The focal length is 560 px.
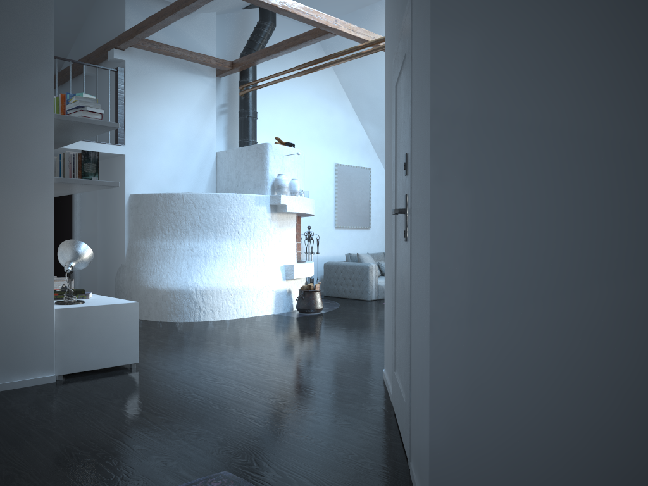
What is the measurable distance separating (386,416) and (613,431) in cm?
181

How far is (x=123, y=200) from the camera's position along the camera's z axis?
24.5 ft

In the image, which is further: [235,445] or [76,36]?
[76,36]

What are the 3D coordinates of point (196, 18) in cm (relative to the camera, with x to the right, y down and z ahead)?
(-185, -326, 816)

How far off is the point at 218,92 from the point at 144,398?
6.12 m

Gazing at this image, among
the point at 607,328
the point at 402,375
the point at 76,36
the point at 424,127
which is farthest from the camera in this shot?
the point at 76,36

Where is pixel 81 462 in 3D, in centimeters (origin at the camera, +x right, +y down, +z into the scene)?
(-107, 97, 248)

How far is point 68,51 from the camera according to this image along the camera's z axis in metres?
8.84

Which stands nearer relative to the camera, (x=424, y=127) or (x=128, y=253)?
(x=424, y=127)

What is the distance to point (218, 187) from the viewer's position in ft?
27.5

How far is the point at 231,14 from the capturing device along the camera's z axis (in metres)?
8.80

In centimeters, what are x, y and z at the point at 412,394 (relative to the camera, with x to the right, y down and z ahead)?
(37, 64, 237)

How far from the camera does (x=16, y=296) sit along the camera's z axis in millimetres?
3729

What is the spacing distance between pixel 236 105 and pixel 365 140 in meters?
3.04

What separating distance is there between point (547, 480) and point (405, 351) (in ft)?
3.76

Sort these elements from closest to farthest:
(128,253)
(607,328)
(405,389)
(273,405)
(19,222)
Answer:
(607,328)
(405,389)
(273,405)
(19,222)
(128,253)

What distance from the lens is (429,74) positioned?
188 centimetres

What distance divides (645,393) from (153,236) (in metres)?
6.59

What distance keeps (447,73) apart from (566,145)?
0.48m

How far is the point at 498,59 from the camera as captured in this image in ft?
5.53

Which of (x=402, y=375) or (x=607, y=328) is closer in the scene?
(x=607, y=328)

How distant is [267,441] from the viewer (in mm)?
2756

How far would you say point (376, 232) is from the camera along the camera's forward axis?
36.8 ft
